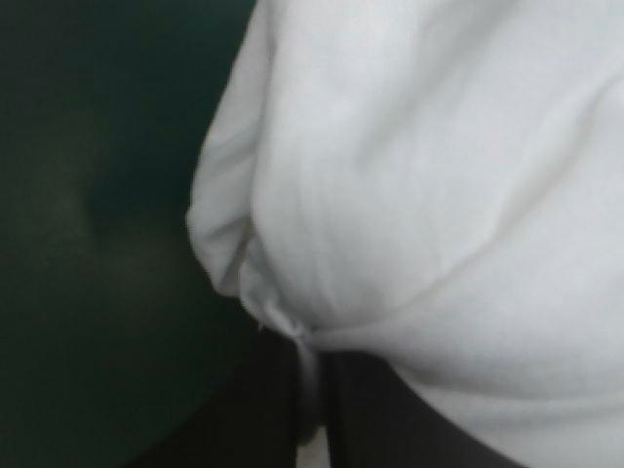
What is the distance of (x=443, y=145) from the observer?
0.094m

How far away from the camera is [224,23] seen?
0.093m

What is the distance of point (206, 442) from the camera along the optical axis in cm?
6.4

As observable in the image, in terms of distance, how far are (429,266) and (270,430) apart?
0.142 ft

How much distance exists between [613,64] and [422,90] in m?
0.040

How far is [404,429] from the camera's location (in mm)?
67

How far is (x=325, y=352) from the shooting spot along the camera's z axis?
96mm

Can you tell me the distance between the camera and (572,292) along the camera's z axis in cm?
9.4

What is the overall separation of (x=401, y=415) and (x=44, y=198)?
0.084 meters

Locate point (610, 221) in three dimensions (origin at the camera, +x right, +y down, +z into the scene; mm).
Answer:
(59, 2, 96)

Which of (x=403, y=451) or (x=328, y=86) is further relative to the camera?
(x=328, y=86)

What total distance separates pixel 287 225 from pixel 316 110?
0.023 meters

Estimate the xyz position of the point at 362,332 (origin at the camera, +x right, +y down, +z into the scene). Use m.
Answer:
(0.010, 0.024, 0.092)

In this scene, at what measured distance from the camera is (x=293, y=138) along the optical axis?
93 millimetres

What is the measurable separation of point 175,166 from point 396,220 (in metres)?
0.048

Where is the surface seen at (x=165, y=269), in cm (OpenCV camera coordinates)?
(-3.4, 1.4, 11.3)

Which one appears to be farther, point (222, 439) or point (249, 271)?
point (249, 271)

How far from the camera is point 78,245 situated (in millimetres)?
110

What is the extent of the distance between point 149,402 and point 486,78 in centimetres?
11.4

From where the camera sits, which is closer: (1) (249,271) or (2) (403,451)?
(2) (403,451)

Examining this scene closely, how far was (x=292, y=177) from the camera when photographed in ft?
0.305
